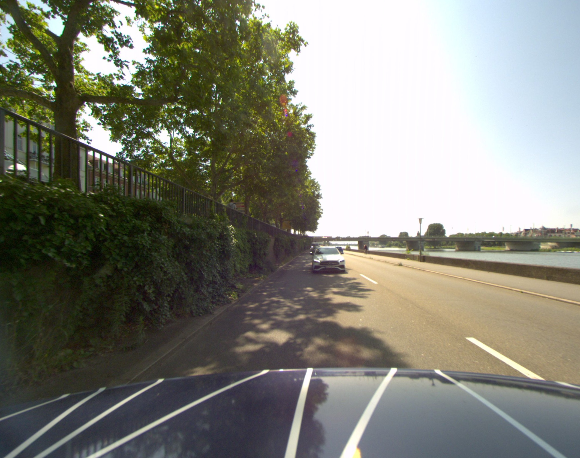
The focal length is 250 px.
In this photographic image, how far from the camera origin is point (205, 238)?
6946mm

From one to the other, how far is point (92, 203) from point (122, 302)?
170 centimetres

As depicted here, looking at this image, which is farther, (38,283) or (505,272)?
(505,272)

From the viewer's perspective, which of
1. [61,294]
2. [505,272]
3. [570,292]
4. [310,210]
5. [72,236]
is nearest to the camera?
[72,236]

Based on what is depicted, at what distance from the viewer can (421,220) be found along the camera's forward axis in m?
21.3

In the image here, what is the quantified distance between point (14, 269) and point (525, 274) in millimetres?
15821

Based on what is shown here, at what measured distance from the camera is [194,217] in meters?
7.80

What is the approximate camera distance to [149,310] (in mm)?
4116

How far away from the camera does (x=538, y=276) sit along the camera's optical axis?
9.77 metres

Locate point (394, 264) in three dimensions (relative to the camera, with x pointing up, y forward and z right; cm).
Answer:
(-303, 2005, 895)

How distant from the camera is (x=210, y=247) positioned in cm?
698

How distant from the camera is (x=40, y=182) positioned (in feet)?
11.8

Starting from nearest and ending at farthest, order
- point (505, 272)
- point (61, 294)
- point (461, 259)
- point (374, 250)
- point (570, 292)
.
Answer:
point (61, 294) < point (570, 292) < point (505, 272) < point (461, 259) < point (374, 250)

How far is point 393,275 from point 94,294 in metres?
12.3

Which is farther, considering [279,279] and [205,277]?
[279,279]

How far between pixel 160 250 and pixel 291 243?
2743 centimetres

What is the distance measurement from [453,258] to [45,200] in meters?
19.9

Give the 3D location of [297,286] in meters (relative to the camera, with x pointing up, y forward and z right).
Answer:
(-2.33, 9.91, 0.36)

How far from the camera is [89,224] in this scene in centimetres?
333

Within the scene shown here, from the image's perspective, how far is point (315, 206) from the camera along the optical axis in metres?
52.3

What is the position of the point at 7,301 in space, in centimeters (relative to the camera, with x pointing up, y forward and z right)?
(-73, 270, -280)

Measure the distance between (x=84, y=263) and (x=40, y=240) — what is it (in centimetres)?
56

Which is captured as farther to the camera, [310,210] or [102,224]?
[310,210]
